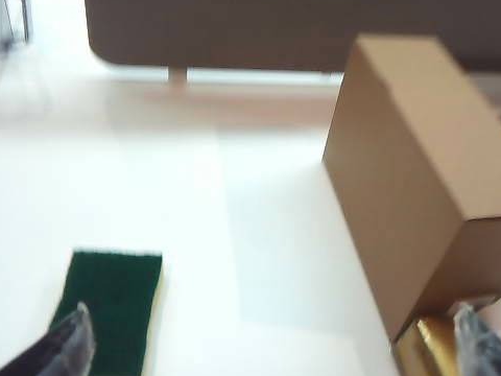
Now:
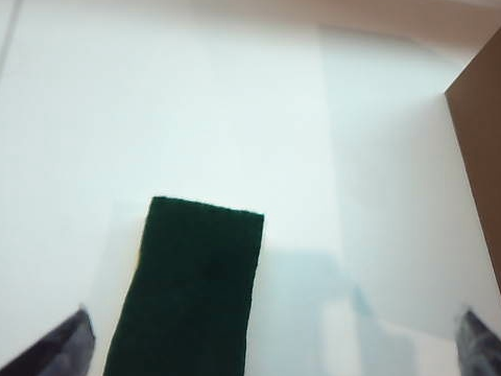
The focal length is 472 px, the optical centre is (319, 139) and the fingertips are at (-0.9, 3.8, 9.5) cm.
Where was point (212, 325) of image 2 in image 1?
[118, 331]
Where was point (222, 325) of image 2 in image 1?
[127, 330]
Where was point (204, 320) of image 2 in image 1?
[112, 328]
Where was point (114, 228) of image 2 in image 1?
[47, 283]
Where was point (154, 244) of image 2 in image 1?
[75, 282]
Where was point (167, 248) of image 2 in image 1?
[85, 283]
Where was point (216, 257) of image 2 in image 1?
[123, 287]
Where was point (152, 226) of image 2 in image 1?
[74, 269]
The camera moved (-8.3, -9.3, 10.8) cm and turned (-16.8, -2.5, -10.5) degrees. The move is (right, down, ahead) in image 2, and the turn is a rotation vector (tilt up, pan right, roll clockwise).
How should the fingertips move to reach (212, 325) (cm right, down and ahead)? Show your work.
Same point in image 1: (118, 331)
Lens distortion: small
Without the rotation = (118, 331) rotated by (16.8, 2.5, 10.5) degrees = (136, 148)
Parallax in y = 148 - 325 = -177 px
Pixels from centre = 148 - 139 = 9 px
Depth = (focal length * move down - pixels from centre * move ahead) / parallax = (472 * (-9.3) - 9 * 10.8) / (-177) = (-4389.6 - 97.2) / (-177) = -4486.8 / (-177) = 25.3 cm
Right of the camera = (x - centre x) * depth / focal length = (212 - 319) * 25.3 / 472 = -5.7 cm
Down from the camera = (y - centre y) * depth / focal length = (325 - 139) * 25.3 / 472 = 10.0 cm
From the fingertips = (right, down, depth) - fingertips = (-5.7, 10.0, 25.3) - (-0.9, 3.8, 9.5) = (-4.8, 6.2, 15.8) cm
Between the fingers? no
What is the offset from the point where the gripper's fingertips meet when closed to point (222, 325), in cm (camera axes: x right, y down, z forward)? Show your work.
Same point in image 1: (127, 330)
Lens distortion: small
Without the rotation = (127, 330) rotated by (16.8, 2.5, 10.5) degrees = (144, 148)
Parallax in y = 148 - 325 = -177 px
Pixels from centre = 148 - 139 = 9 px
Depth = (focal length * move down - pixels from centre * move ahead) / parallax = (472 * (-9.3) - 9 * 10.8) / (-177) = (-4389.6 - 97.2) / (-177) = -4486.8 / (-177) = 25.3 cm
Right of the camera = (x - centre x) * depth / focal length = (222 - 319) * 25.3 / 472 = -5.2 cm
Down from the camera = (y - centre y) * depth / focal length = (325 - 139) * 25.3 / 472 = 10.0 cm
From the fingertips = (right, down, depth) - fingertips = (-5.2, 10.0, 25.3) - (-0.9, 3.8, 9.5) = (-4.3, 6.2, 15.8) cm
Between the fingers? no
